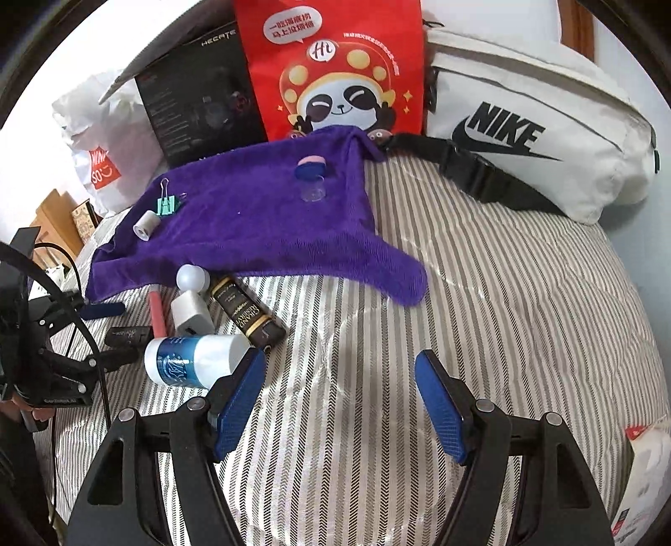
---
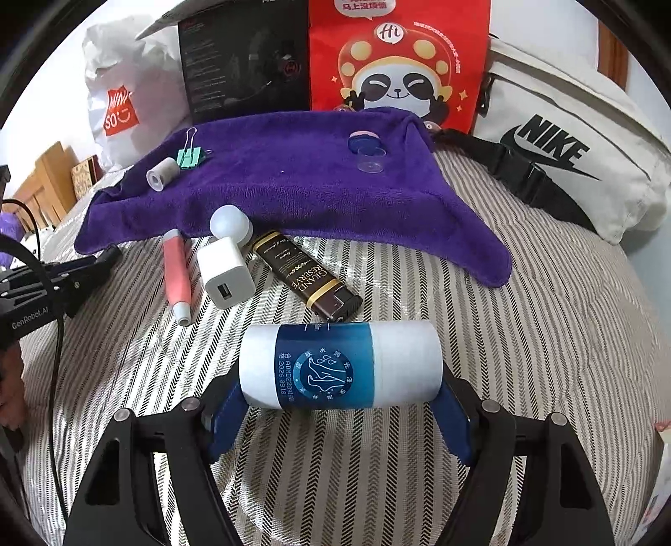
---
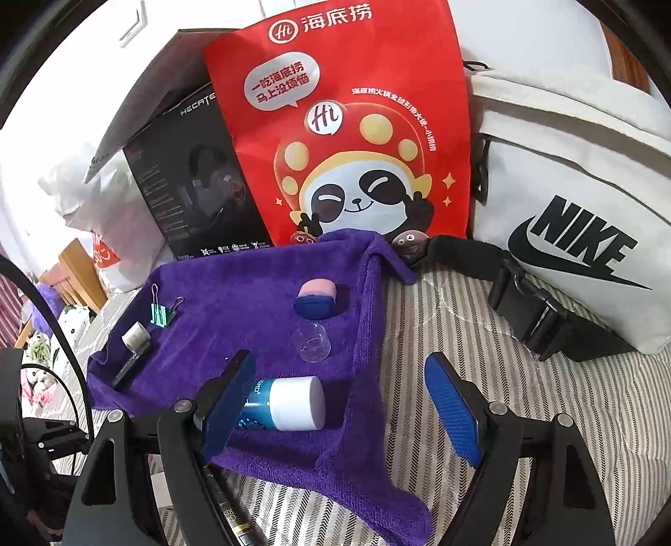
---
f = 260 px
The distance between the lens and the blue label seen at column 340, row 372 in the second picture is 3.3 inches.
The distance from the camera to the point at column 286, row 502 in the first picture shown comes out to 4.1 inches.
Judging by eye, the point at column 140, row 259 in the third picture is 13.4 inches from the camera.
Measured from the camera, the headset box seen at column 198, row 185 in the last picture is 10.9 inches away.
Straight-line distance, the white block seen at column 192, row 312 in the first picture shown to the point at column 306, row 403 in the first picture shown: 4.1 inches.
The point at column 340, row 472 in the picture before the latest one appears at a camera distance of 3.4 inches.
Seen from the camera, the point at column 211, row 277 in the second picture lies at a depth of 4.7 inches.
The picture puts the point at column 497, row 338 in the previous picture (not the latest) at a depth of 4.9 inches.
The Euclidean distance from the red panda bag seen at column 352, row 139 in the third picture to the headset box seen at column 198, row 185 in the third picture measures 8.2 inches.
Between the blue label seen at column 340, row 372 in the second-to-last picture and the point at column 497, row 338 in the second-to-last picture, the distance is 3.8 inches.
